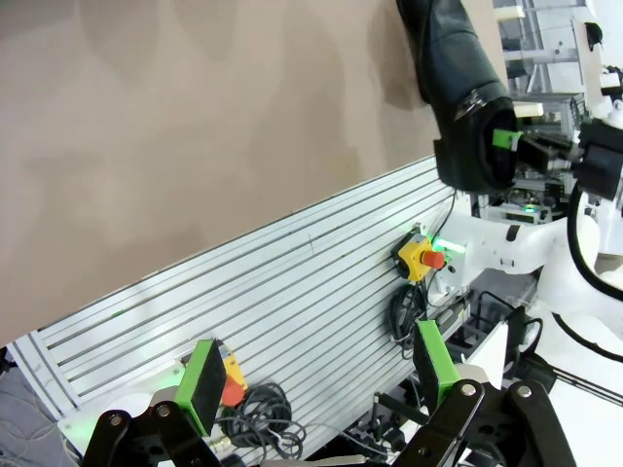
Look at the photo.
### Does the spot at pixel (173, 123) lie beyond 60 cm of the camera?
no

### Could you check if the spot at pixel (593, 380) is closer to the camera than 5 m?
yes

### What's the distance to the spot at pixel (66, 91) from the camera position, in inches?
Roughly 9.9 in from the viewpoint.

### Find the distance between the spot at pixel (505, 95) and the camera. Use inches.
Maybe 14.0 in.

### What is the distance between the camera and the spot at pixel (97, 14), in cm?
Around 24.7 cm.

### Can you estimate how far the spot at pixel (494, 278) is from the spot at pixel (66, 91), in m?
It comes to 3.336 m.

